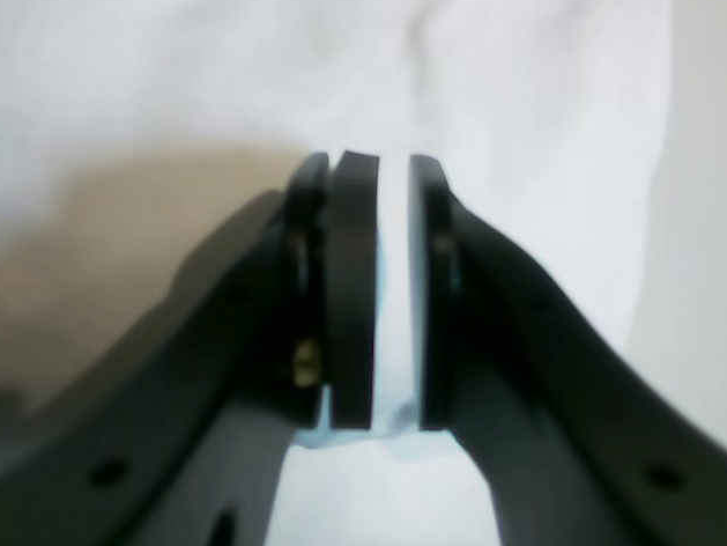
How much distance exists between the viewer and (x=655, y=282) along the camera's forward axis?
243 millimetres

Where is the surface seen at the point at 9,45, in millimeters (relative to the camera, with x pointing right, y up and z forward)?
(-90, 58, 162)

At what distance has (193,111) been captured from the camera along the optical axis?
0.18 meters

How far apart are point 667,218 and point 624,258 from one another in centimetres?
3.5

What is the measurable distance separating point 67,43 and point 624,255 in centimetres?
19.4

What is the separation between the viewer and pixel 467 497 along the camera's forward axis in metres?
0.21

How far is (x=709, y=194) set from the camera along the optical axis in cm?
25.9

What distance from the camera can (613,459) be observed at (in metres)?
0.06

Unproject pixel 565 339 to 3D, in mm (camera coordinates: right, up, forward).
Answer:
(24, -8, 74)

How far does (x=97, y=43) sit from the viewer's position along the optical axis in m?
0.17

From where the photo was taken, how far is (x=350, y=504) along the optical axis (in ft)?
0.64

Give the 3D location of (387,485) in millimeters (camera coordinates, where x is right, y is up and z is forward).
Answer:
(8, -66, 199)

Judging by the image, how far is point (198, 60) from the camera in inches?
7.09

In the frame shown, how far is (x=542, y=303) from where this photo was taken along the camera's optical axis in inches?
3.13

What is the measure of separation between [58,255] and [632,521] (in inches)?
5.95
